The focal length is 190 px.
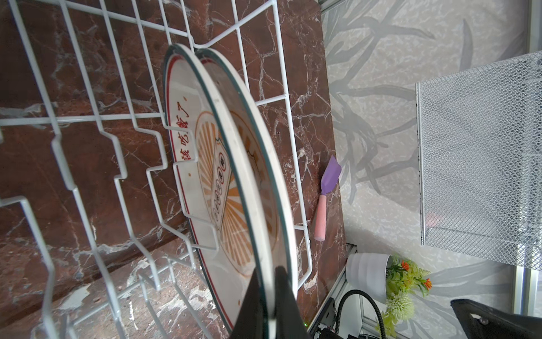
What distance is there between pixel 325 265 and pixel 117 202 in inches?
19.33

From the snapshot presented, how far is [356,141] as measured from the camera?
0.59 meters

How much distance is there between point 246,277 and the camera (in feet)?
0.45

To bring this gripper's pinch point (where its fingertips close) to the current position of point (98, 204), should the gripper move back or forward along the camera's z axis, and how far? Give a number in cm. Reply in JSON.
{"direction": "forward", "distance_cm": 8.3}

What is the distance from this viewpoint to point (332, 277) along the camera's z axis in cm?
54.1

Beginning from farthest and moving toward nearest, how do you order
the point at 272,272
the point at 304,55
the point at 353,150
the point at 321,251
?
the point at 353,150 > the point at 321,251 > the point at 304,55 > the point at 272,272

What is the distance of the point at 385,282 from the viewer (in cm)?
51.1

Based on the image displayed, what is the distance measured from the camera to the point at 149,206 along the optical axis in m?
0.21

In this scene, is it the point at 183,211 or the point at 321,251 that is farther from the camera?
the point at 321,251

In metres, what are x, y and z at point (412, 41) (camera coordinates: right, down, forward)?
(0.339, -0.284, 0.452)

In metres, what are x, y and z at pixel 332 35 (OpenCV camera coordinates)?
(0.182, -0.367, 0.560)

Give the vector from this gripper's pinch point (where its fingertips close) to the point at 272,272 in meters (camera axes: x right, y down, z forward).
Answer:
(0.002, -0.015, -0.024)

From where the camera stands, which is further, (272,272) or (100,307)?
(100,307)

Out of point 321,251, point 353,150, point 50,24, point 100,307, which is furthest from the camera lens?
point 353,150

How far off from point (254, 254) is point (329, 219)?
0.51m

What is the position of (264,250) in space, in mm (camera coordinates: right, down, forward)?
(-2, 27, 67)

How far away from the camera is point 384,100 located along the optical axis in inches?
20.42

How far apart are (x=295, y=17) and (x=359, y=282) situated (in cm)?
67.1

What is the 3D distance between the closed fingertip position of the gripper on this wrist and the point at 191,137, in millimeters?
121

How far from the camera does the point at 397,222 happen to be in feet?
1.88

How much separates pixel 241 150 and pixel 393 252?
71.8 cm

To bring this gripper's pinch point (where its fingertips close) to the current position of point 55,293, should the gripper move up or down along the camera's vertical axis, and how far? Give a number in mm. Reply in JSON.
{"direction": "down", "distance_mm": 46}

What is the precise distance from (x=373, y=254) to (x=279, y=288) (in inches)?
24.69

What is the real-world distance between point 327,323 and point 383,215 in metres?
0.33

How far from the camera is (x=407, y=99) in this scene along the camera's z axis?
0.49m

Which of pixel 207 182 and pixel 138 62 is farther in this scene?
pixel 138 62

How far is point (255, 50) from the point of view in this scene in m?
0.33
